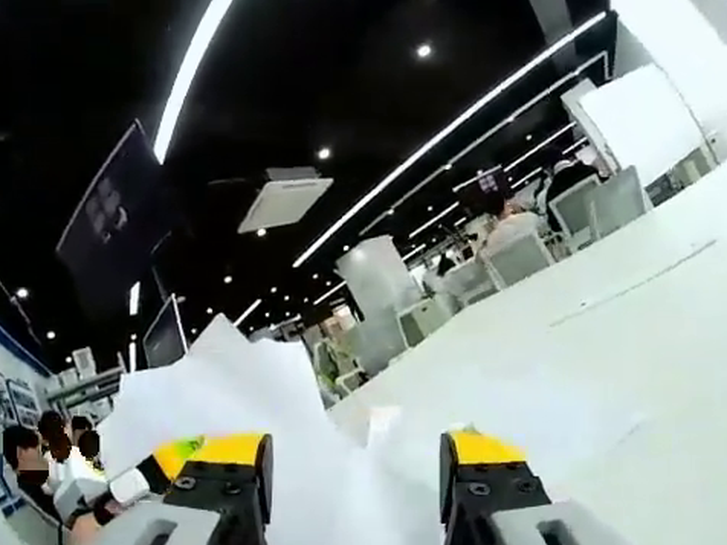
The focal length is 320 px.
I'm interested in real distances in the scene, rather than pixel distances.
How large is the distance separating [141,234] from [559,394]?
87.4 cm

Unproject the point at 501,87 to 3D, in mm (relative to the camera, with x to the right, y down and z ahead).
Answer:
(1728, -2333, 3282)

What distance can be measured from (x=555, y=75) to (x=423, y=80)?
2.68m

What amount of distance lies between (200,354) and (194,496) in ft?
0.82

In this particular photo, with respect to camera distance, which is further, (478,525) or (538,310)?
(538,310)

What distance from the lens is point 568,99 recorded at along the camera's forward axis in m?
4.09

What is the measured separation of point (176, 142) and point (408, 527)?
3010mm

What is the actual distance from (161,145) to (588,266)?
2.38m

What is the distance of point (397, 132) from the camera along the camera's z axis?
12.634 feet

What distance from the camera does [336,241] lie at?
5.63 metres

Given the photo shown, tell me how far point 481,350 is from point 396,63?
311.8 cm

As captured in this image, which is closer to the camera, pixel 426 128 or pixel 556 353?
pixel 556 353

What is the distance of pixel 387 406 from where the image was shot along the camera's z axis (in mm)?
466

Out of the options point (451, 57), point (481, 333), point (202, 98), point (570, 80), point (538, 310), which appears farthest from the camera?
point (570, 80)

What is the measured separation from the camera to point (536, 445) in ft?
0.58

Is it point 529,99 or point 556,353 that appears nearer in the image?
point 556,353

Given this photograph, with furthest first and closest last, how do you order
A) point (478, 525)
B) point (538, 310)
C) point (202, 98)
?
point (202, 98), point (538, 310), point (478, 525)

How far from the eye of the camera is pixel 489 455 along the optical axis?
0.09m

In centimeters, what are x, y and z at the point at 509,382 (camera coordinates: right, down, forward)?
(16.0, 11.8, 31.2)

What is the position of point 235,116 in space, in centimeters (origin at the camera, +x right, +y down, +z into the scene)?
(-110.9, -139.5, 245.2)

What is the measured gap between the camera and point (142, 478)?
160 millimetres

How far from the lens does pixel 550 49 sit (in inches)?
107.70

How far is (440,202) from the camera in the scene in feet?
17.68
